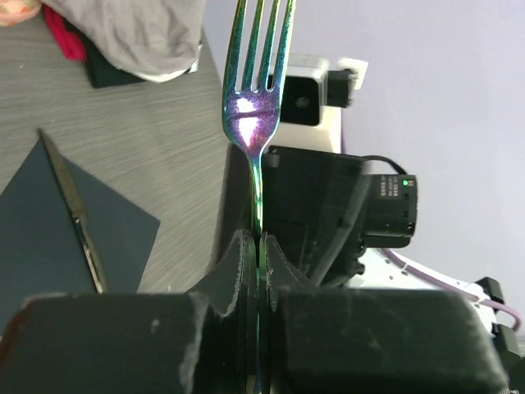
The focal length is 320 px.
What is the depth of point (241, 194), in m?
0.20
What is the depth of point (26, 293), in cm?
33.0
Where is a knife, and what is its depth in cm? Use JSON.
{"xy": [66, 184], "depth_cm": 38.4}
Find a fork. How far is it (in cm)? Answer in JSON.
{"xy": [250, 107], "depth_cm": 11.8}
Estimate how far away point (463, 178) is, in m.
0.64
